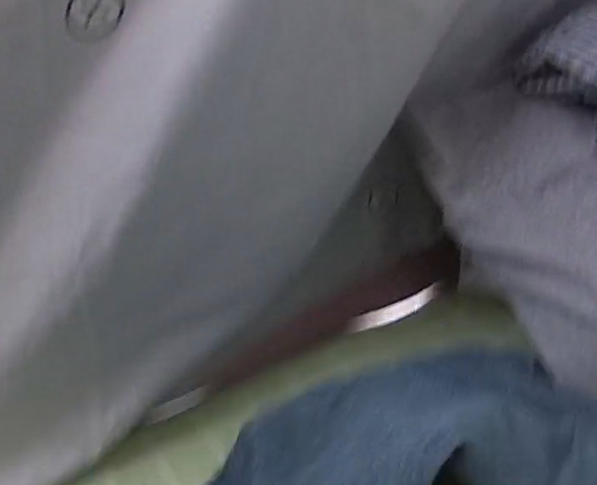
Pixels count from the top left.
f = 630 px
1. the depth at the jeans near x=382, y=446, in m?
0.305 m or so.
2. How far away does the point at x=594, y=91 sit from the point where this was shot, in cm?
It's roughly 35.2 cm from the lens.
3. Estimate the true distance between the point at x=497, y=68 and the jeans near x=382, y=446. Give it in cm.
Around 29.0 cm, point to point.
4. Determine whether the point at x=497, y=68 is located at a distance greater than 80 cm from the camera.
No.
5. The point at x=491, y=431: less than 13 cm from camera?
No.
